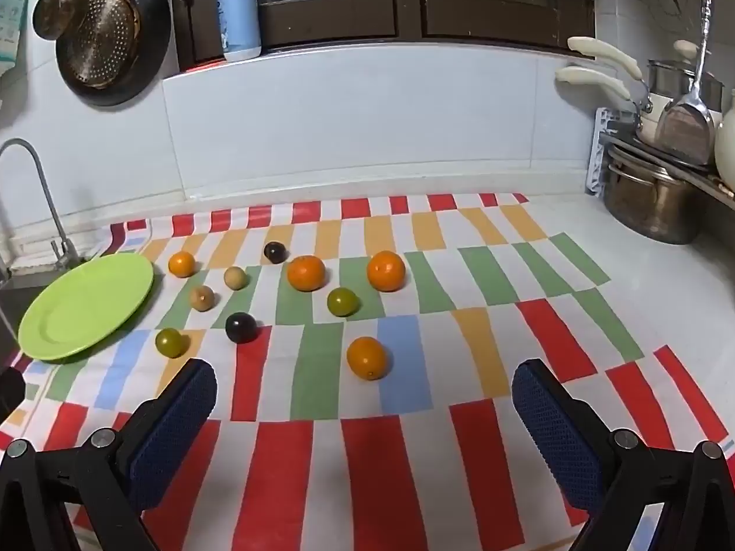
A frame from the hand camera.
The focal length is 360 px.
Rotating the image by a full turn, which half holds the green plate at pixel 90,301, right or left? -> Left
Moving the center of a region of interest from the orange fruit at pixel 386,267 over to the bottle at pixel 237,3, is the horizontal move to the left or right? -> Left
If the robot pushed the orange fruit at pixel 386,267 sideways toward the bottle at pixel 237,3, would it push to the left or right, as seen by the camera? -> Left
